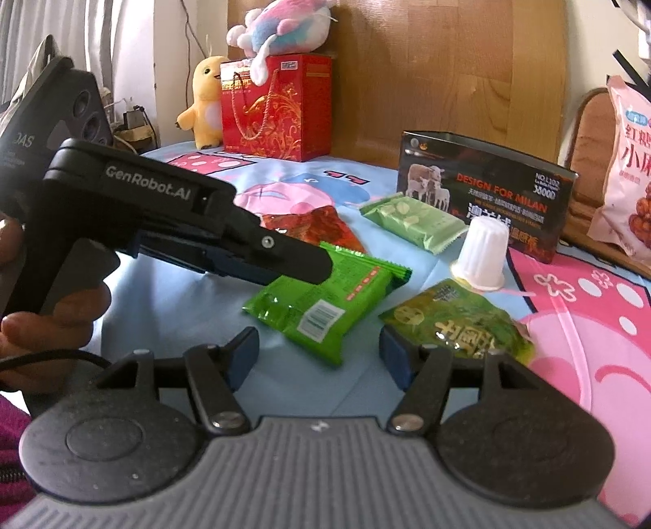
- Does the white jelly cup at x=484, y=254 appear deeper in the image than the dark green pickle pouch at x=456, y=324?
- Yes
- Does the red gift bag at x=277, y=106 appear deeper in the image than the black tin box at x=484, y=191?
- Yes
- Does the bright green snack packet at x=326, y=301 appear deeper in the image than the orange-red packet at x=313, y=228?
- No
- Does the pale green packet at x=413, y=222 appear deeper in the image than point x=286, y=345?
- Yes
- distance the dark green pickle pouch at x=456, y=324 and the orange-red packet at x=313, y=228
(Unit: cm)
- Approx. 14.1 centimeters
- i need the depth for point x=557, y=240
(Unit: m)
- Approx. 0.215 meters
